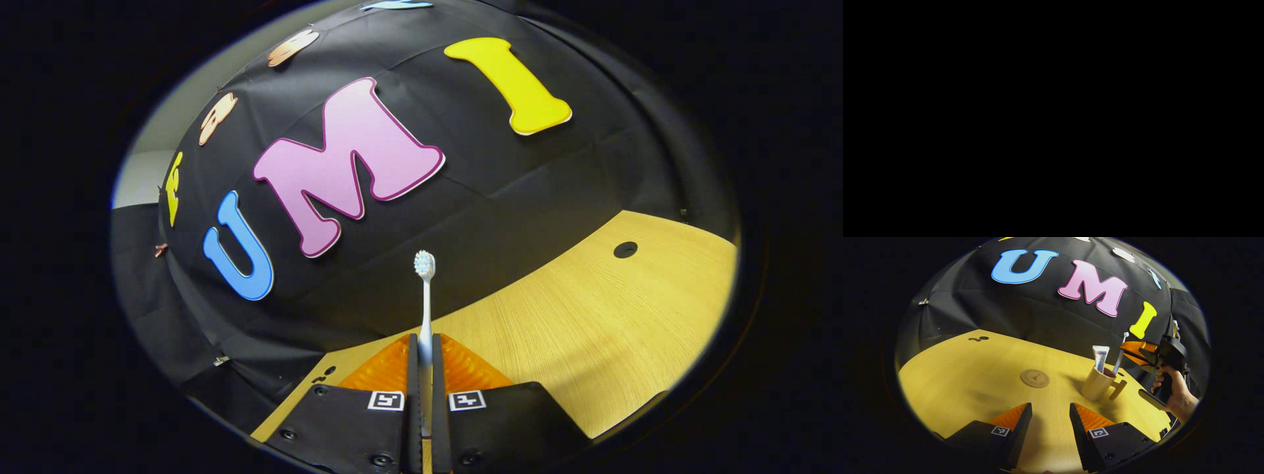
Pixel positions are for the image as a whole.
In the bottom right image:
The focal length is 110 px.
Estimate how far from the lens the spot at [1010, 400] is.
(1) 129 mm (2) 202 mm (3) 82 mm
(2)

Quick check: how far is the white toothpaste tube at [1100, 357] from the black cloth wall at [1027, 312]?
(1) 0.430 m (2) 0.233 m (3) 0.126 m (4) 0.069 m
(1)

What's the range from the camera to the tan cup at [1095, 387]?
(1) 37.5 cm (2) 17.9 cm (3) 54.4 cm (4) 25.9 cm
(4)

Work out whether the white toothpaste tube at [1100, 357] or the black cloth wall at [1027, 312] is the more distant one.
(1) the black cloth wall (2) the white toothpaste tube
(1)

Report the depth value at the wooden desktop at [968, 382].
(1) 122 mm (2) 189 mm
(2)

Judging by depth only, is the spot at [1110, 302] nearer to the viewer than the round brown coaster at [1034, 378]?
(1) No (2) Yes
(1)

